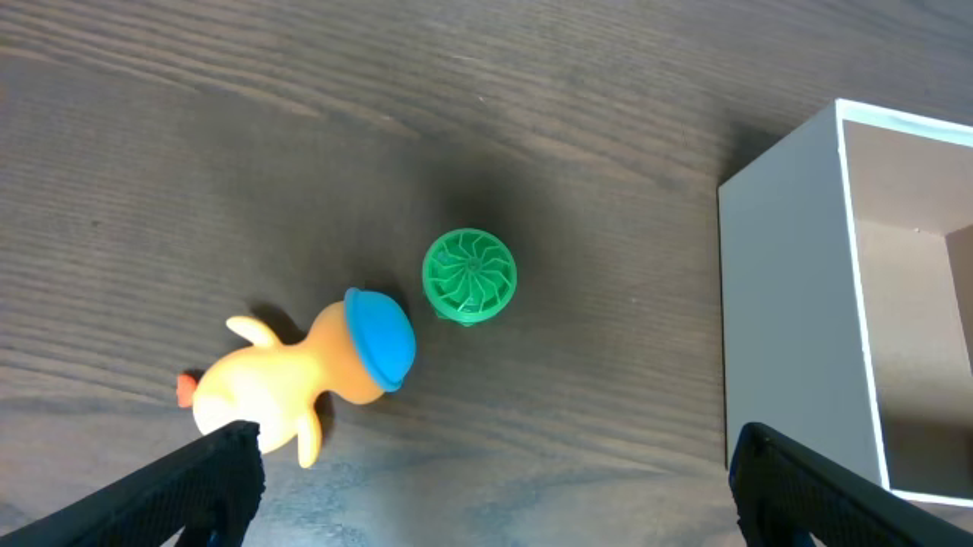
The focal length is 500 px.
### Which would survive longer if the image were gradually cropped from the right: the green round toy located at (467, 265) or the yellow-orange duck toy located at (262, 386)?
the yellow-orange duck toy

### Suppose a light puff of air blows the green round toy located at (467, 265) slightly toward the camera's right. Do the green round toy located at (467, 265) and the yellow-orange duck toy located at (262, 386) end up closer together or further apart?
further apart

